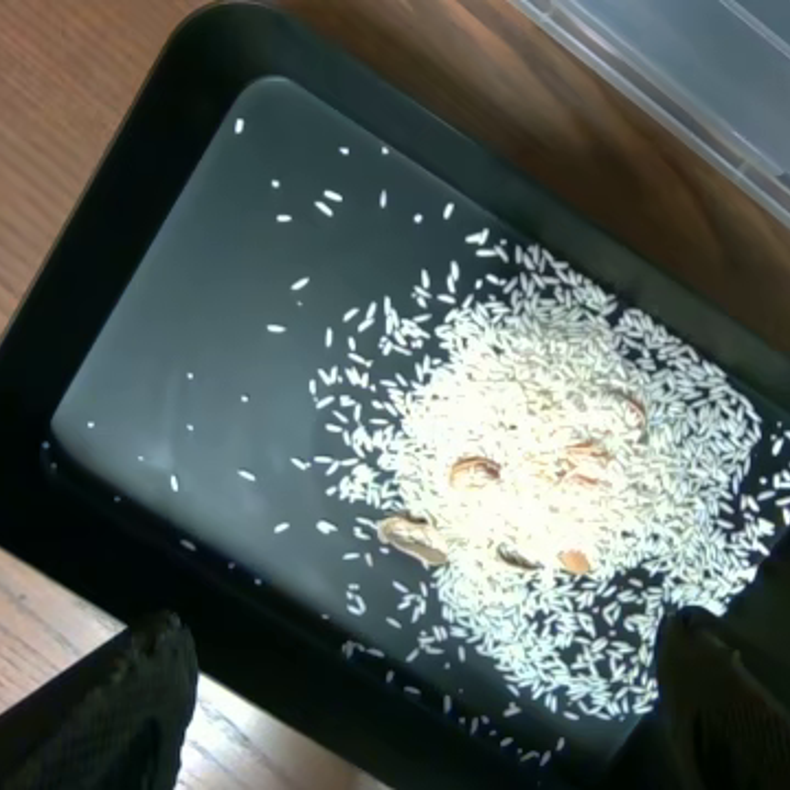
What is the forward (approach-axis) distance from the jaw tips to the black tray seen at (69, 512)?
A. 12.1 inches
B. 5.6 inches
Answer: B
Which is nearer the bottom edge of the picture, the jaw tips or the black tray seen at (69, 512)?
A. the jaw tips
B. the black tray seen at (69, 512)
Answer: A
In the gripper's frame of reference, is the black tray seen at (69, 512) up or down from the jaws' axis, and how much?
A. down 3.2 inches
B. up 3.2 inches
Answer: A
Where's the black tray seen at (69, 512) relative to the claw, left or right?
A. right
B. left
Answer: B
